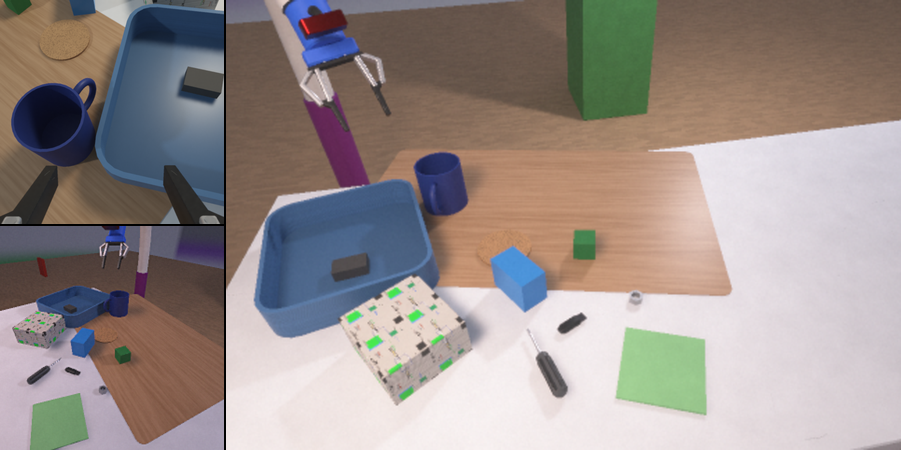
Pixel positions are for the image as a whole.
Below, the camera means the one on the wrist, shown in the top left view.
**Question:** My fingers vs the bin: how far apart, left to right, in metres?
**Answer:** 0.074 right

**Question:** fingertips—the coaster distance, in metres? Number only.
**Answer:** 0.323

**Question:** The mug is on the left or the right of the end effector?
**Answer:** left

